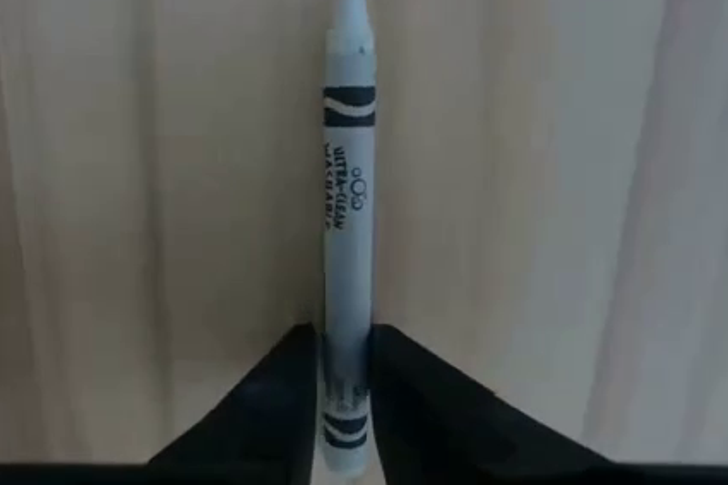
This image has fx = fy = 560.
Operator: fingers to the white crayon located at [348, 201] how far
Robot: approx 3.7 centimetres
